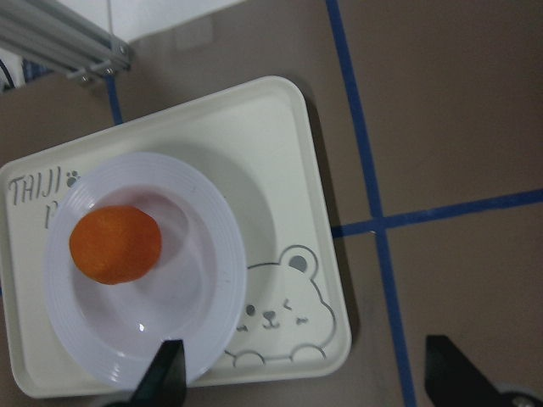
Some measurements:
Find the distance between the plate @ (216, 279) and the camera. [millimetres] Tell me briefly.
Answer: I'd say 361 millimetres.
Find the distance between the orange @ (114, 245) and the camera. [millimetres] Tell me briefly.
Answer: I'd say 334 millimetres.
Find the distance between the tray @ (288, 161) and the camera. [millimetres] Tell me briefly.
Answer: I'd say 354 millimetres.
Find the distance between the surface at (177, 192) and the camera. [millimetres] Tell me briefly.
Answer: I'd say 360 millimetres.
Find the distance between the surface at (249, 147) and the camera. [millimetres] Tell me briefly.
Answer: I'd say 366 millimetres.
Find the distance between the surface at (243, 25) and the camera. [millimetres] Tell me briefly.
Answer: I'd say 373 millimetres.
